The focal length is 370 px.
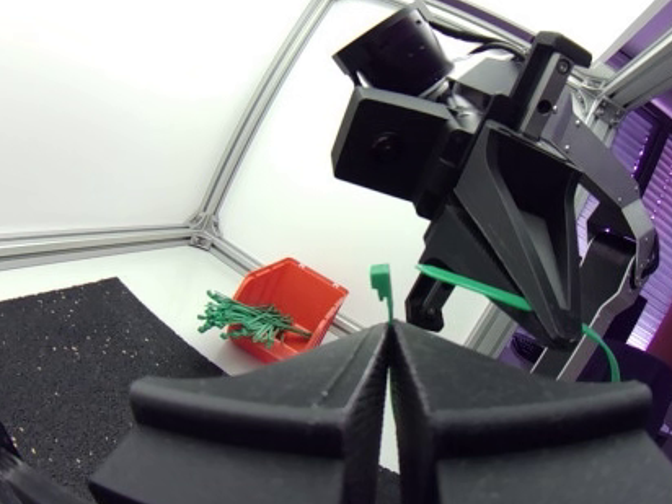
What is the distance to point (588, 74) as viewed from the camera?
0.59 metres

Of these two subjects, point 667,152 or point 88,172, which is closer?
point 88,172

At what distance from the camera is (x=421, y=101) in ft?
0.55

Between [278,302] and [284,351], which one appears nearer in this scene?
[284,351]

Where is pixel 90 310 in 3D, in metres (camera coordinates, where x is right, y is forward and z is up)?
(-0.351, 0.437, -0.086)

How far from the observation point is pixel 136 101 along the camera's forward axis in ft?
1.76

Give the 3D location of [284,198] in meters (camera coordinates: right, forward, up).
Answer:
(-0.123, 0.866, 0.126)

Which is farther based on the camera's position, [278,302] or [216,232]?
[216,232]

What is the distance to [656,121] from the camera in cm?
179.4

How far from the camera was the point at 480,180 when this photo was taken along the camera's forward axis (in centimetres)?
12.5

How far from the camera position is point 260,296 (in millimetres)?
660

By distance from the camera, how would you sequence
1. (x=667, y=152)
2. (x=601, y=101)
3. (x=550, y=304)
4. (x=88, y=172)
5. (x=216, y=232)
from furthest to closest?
1. (x=667, y=152)
2. (x=216, y=232)
3. (x=601, y=101)
4. (x=88, y=172)
5. (x=550, y=304)

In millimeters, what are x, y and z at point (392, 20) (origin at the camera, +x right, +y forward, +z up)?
(29, 182, 134)

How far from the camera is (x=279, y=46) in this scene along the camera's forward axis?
0.80 m

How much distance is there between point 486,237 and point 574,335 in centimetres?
4.7

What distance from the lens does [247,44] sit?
69.9 cm

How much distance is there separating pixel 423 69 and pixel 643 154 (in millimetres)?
2782

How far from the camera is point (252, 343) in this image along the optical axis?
57.2cm

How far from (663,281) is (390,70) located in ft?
9.61

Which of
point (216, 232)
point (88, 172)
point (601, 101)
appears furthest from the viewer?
point (216, 232)

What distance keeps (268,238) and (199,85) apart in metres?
0.39

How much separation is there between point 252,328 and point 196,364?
0.10 metres

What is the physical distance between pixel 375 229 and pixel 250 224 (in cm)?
31.3
